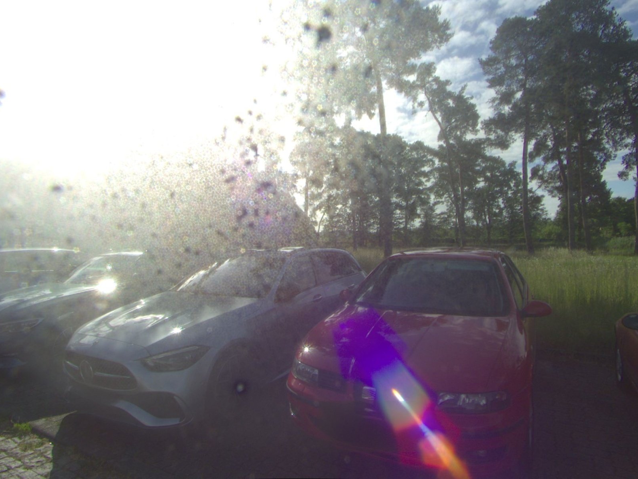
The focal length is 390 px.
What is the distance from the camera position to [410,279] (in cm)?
474

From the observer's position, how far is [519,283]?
13.3 ft

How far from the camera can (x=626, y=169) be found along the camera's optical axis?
35.8 meters

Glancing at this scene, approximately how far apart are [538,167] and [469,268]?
50238 millimetres

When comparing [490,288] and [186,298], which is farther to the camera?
[490,288]

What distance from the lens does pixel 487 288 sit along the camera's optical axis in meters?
5.04

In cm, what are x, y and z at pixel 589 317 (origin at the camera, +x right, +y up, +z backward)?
(420, -117, -630)

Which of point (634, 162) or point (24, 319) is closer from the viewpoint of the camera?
point (24, 319)

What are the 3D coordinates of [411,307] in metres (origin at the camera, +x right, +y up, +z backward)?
(1.04, -0.73, -4.45)

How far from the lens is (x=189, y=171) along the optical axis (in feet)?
90.9

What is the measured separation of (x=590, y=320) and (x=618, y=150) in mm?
38308

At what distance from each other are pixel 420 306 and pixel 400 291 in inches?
11.7

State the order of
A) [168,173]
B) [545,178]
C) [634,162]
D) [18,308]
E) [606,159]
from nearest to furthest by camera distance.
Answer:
[18,308] < [168,173] < [634,162] < [606,159] < [545,178]

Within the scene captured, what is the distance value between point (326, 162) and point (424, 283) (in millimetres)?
9547

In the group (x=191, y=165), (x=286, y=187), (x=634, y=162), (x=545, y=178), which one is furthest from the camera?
(x=545, y=178)

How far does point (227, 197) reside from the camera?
1087cm

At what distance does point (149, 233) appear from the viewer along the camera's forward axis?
64406 mm

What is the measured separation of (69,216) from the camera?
52.9 metres

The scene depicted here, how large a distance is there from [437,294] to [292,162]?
9.29 m

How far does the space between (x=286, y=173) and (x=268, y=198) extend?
4.74 feet

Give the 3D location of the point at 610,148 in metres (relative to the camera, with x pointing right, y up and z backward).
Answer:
(25.28, 7.60, -35.63)

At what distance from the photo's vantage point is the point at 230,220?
11.1 metres
